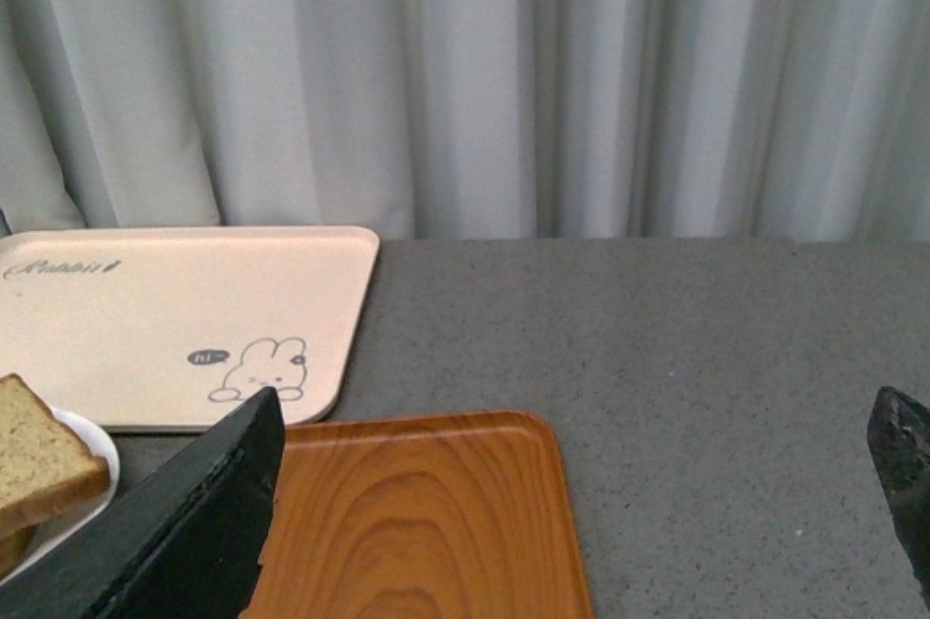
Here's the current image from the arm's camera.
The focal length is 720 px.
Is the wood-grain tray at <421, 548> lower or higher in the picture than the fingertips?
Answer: lower
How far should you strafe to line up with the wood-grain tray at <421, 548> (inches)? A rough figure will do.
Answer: left by 2
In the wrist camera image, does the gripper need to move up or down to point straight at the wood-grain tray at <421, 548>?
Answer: down
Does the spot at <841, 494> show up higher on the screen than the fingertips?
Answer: no
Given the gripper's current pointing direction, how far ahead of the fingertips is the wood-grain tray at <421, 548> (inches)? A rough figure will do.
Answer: 7
